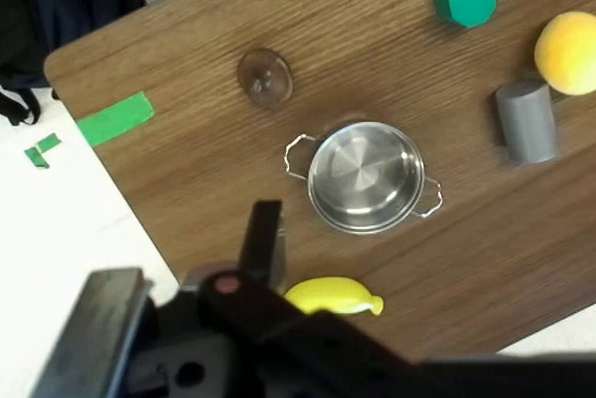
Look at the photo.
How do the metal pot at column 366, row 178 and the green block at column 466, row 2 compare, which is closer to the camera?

The green block.

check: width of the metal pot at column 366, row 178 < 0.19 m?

Yes.

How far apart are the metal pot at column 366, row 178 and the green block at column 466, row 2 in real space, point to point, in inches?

About 6.8 in.

